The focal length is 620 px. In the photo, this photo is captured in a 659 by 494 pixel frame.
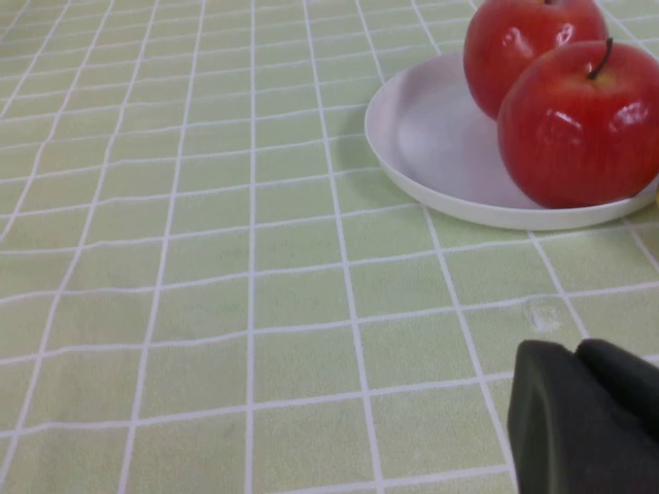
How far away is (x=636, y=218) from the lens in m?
0.319

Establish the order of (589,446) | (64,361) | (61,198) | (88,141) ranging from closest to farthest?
(589,446)
(64,361)
(61,198)
(88,141)

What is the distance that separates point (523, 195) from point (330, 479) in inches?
7.47

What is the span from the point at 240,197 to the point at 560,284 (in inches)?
7.36

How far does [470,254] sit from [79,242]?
219mm

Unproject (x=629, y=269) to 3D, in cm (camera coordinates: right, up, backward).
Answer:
(14.3, -0.7, -29.4)

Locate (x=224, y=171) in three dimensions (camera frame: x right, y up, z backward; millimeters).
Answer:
(-64, 53, -397)

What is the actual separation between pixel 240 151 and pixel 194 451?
0.219m

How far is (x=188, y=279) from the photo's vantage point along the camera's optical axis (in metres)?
0.325

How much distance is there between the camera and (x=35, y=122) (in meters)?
0.478

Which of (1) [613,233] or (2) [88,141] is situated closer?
(1) [613,233]

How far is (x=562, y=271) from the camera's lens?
29.8 cm

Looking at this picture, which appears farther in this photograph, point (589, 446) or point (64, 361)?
point (64, 361)

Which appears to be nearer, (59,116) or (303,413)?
(303,413)

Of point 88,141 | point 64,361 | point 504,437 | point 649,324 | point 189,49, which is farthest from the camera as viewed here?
point 189,49

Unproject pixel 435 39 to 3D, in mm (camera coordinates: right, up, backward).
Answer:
(88, 174, -504)

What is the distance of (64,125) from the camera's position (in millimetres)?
469

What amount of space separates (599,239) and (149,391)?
0.227 meters

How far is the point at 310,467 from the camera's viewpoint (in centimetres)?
23.8

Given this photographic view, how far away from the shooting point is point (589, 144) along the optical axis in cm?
27.9

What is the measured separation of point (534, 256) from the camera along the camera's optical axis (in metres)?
0.307

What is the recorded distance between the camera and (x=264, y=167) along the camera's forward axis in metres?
0.394

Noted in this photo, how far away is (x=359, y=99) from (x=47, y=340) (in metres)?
0.262
